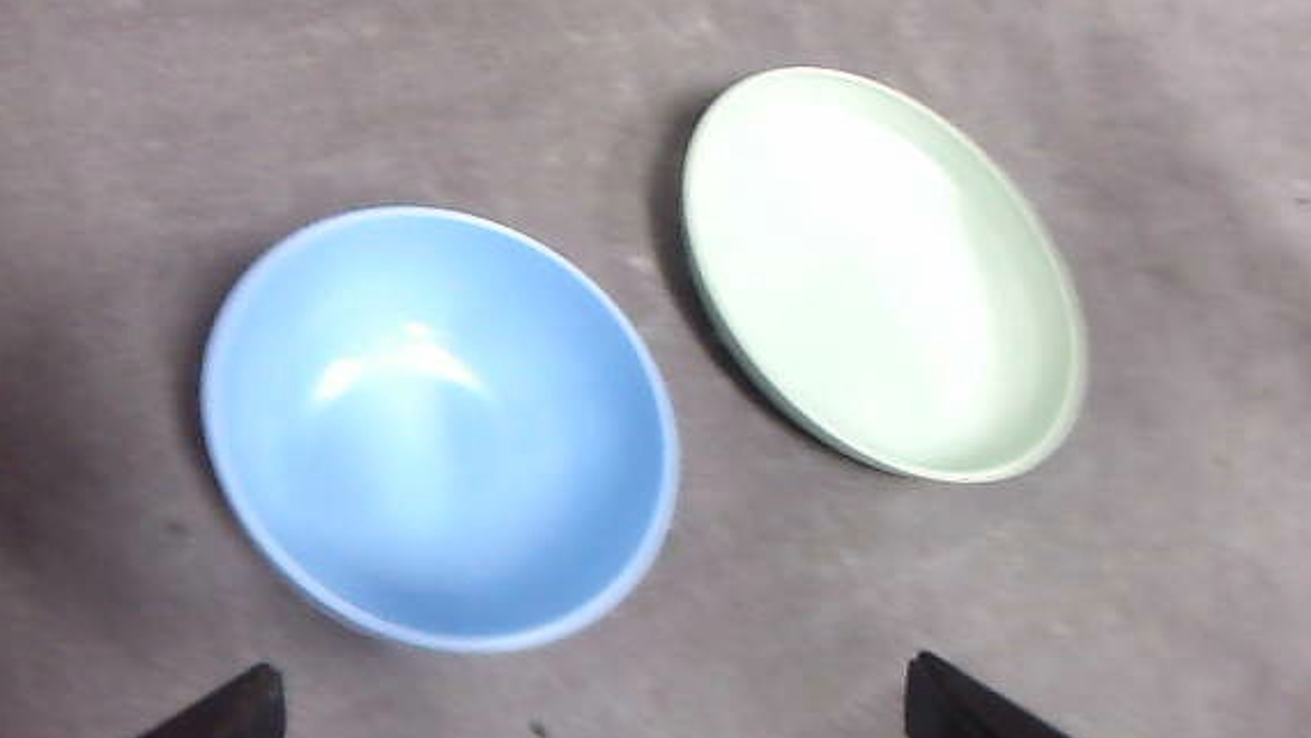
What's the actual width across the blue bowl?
About 14.1 cm
